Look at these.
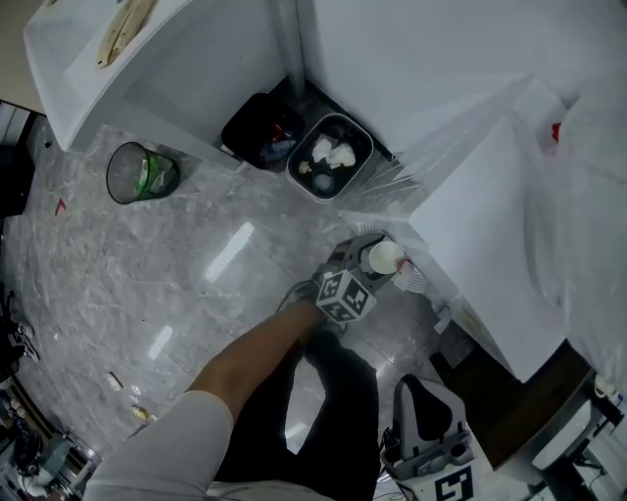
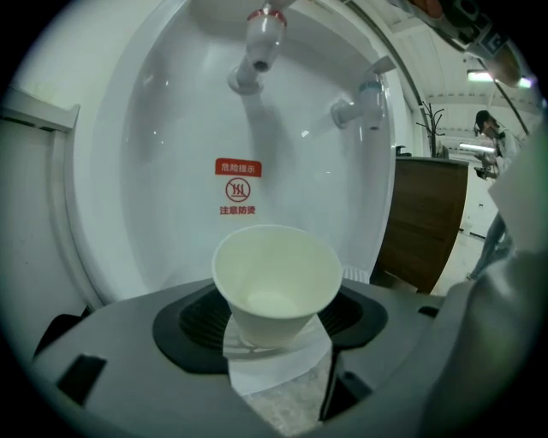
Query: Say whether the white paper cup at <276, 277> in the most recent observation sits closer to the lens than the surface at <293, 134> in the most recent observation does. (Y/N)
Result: Y
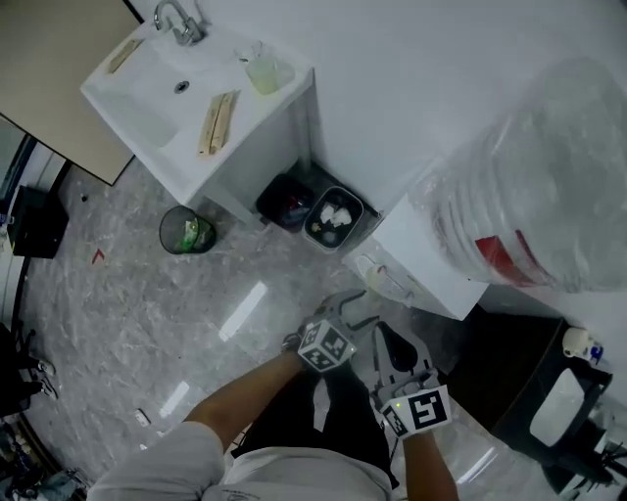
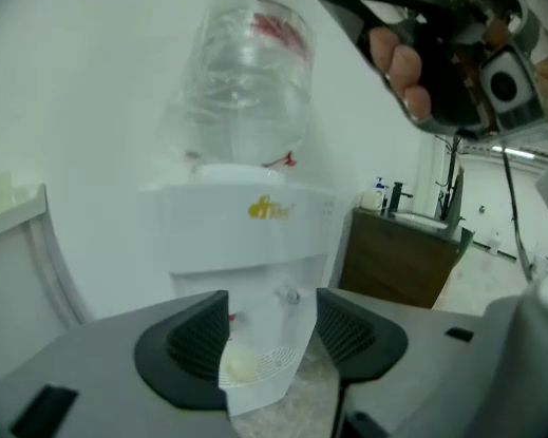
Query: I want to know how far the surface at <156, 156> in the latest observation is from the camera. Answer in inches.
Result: 12.1 inches
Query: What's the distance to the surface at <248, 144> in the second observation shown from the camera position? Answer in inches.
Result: 11.5 inches
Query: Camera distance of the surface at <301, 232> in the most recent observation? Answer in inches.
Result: 9.2 inches
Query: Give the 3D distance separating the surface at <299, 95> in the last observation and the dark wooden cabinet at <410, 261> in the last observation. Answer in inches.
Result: 27.7 inches
